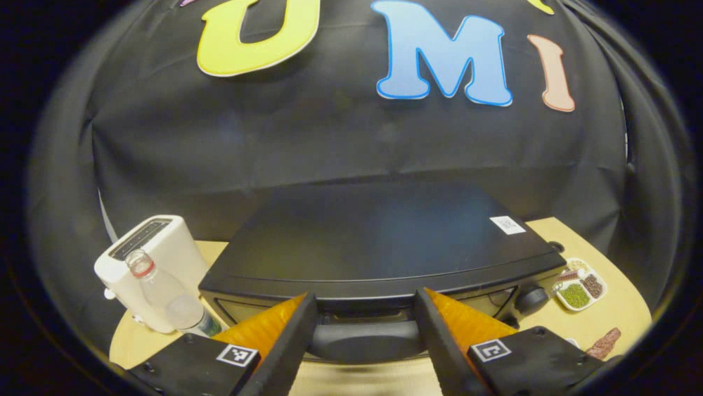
The surface at (469,289) appears at a camera distance of 0.14 metres.
Checking the knob at (531,299) against the handle at (362,341), the farther from the camera turns out to be the knob.
Looking through the camera, the black oven at (379,250) is about 0.19 metres away.
The vector from the surface at (339,115) to the black oven at (379,250) has a length of 0.34 metres.
Taking the white toaster at (178,248) as the reference, the surface at (291,136) is farther away by 0.12 metres.
For the surface at (544,249) versus the surface at (346,326), closer to the camera is the surface at (346,326).
Looking at the surface at (339,115) and the surface at (181,203), the camera sits closer to the surface at (339,115).
